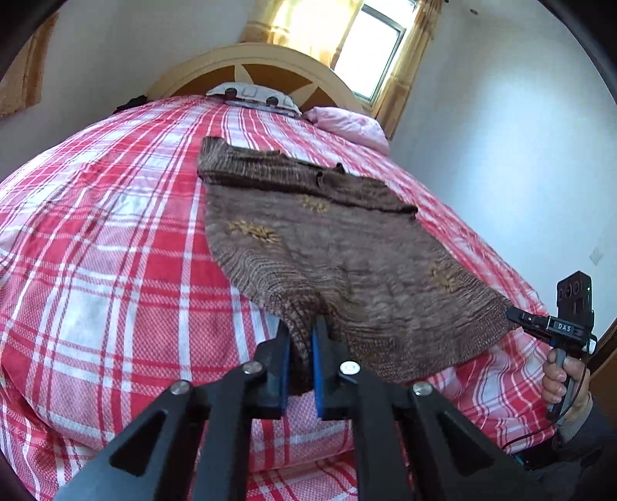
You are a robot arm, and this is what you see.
### depth from camera for the patterned pillow at (254, 94)
[m]
1.2 meters

### distance camera the brown knitted sweater at (339, 251)
[m]
0.3 meters

### How far is the red-and-white plaid bed at (115, 269) from the wooden headboard at (254, 73) in m?
1.8 meters

### Check the photo: how much farther is the surface at (429, 116) than the wooden headboard at (254, 73) in m?
0.5 meters

